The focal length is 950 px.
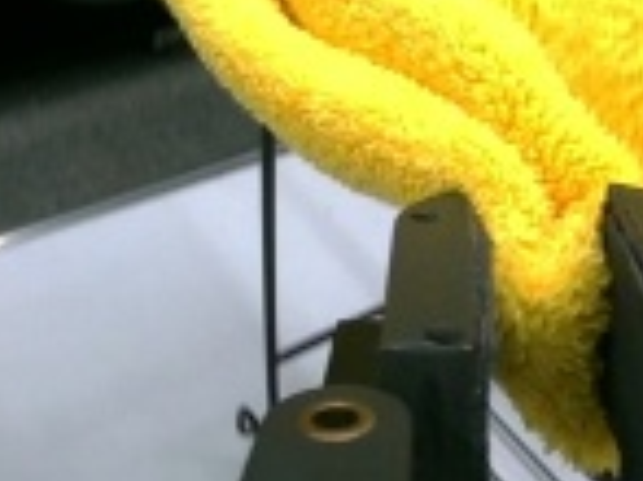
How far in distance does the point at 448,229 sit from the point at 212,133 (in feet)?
5.011

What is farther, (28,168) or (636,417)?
(28,168)

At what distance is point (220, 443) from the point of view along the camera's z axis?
1.315 ft

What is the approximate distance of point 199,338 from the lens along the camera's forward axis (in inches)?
17.36

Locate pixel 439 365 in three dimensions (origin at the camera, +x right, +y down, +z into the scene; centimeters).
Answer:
(0.9, 0.9, 7.1)

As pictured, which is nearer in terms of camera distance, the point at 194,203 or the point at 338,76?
the point at 338,76

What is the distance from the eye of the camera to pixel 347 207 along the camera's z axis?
1.661 ft

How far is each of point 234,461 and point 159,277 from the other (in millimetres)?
112

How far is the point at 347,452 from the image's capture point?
2.46 inches

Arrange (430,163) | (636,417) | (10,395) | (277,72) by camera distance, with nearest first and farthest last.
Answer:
(636,417)
(430,163)
(277,72)
(10,395)

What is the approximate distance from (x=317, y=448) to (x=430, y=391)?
12 millimetres

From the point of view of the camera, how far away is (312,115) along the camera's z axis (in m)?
0.126

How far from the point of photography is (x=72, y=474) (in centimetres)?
39.1

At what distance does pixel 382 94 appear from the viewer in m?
0.124

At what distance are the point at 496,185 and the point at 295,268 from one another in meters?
0.368

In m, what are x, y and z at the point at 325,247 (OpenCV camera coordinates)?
(0.004, 0.003, 0.484)

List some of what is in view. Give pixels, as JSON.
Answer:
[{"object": "towel", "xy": [583, 50]}]

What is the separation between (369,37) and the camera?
139 millimetres
